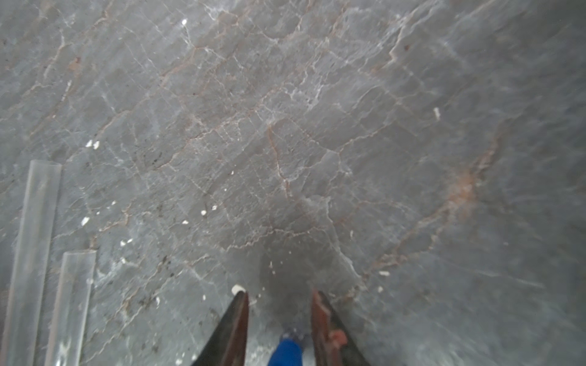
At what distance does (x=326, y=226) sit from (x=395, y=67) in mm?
87

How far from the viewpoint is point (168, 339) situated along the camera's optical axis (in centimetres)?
11.6

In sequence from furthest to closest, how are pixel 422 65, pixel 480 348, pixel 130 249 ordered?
pixel 130 249
pixel 422 65
pixel 480 348

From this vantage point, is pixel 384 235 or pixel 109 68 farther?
pixel 109 68

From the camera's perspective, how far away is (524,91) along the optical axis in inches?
3.72

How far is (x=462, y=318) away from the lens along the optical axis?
0.088m

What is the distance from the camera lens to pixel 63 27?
17.7 centimetres

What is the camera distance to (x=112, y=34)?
162 mm

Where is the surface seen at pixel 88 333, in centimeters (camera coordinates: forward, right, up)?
(12.8, -12.1, -8.8)

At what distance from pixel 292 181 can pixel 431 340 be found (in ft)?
0.300

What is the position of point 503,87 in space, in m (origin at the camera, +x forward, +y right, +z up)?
(0.097, 0.105, 0.042)

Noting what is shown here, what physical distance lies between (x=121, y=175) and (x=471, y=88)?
20.9cm

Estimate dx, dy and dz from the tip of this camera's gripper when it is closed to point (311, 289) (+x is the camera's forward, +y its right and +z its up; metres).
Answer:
(0.008, 0.014, 0.001)

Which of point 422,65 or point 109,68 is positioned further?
point 109,68

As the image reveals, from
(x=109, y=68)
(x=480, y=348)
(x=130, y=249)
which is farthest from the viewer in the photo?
(x=109, y=68)

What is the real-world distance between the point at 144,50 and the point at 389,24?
6.54 inches

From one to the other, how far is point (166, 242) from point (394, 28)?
0.571ft

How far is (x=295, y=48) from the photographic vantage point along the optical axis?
12.4cm

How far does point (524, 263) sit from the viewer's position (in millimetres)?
86

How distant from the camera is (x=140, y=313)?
122 mm

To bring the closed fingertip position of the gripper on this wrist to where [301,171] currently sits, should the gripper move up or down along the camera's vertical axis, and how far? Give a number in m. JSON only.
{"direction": "up", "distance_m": 0.057}

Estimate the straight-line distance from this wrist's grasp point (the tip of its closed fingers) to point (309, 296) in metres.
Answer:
0.015

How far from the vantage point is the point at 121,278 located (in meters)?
0.129

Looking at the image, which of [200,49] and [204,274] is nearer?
[204,274]

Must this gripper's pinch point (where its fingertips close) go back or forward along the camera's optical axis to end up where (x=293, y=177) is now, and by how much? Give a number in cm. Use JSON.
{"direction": "forward", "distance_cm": 1.8}

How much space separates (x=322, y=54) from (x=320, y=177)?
0.068 meters

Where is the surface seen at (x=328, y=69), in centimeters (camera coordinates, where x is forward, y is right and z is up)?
(11.7, 2.7, 6.1)
